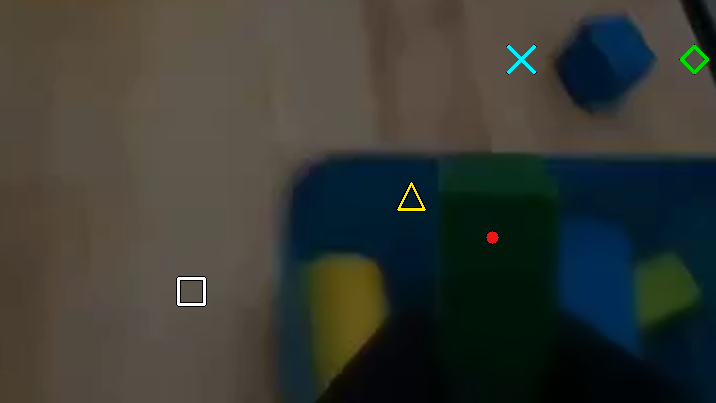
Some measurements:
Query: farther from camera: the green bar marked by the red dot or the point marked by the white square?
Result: the point marked by the white square
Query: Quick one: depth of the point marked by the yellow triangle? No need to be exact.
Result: approximately 20 centimeters
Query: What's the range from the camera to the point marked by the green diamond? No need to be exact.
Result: approximately 36 centimeters
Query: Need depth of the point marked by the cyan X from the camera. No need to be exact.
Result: approximately 32 centimeters
